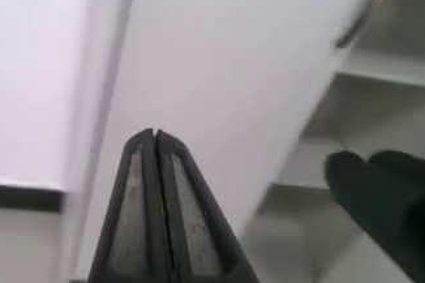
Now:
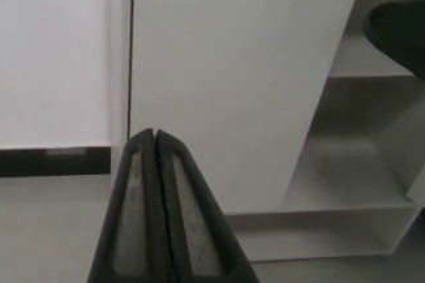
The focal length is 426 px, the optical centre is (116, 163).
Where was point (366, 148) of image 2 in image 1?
[295, 230]
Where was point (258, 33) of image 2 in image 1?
[210, 156]
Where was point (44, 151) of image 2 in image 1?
[1, 188]
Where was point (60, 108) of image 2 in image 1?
[22, 153]
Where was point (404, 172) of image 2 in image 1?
[321, 262]
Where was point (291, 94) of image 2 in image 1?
[231, 204]
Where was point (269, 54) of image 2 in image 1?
[217, 172]
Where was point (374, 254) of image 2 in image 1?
out of view
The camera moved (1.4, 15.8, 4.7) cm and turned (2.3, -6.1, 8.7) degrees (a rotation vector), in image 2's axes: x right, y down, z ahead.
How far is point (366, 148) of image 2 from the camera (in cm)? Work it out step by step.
In image 1: (295, 230)
Lens distortion: small
With the camera's turn undone = (295, 230) rotated by (-2.3, 6.1, -8.7) degrees = (362, 219)
Parallax in y = 219 - 148 = 71 px
Pixels from centre = 219 - 163 = 56 px
Depth = (focal length · move down - pixels from centre · move ahead) / parallax = (426 · 15.8 - 56 · 4.7) / 71 = (6730.8 - 263.2) / 71 = 6467.6 / 71 = 91.1 cm
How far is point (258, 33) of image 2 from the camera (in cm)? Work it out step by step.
In image 1: (210, 156)
Lens distortion: small
With the camera's turn undone = (210, 156) rotated by (-2.3, 6.1, -8.7) degrees = (258, 155)
Parallax in y = 155 - 33 = 122 px
Pixels from centre = 155 - 163 = -8 px
Depth = (focal length · move down - pixels from centre · move ahead) / parallax = (426 · 15.8 - (-8) · 4.7) / 122 = (6730.8 - (-37.6)) / 122 = 6768.4 / 122 = 55.5 cm
